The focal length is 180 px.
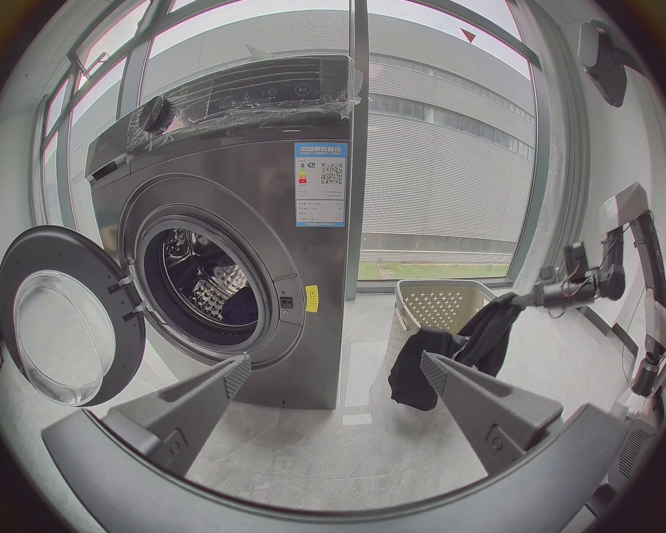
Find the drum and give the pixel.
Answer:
(206, 287)

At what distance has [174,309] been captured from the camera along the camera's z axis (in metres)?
0.373

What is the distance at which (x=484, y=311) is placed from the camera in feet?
1.218

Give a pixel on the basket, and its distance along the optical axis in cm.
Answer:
[431,305], 65.7 cm

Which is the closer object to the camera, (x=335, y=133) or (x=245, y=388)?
(x=335, y=133)

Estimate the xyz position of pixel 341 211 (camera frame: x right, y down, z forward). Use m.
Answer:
(0.012, -0.073, 0.238)

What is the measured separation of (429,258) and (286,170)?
1193 mm

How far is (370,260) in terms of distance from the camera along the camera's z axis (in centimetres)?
115.0

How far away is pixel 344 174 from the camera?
0.712ft

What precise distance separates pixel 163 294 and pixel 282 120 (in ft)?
1.540

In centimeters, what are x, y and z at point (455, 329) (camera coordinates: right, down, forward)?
(53.9, 27.6, 68.8)

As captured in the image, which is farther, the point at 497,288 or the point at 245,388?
the point at 497,288

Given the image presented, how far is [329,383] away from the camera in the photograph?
423mm

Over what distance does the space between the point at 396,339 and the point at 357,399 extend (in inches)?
10.14

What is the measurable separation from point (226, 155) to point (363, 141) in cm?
72.5

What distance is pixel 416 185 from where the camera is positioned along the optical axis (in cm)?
94.9

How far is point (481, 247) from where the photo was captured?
1.145 meters

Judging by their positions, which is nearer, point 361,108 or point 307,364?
point 307,364

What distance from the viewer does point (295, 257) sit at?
268mm
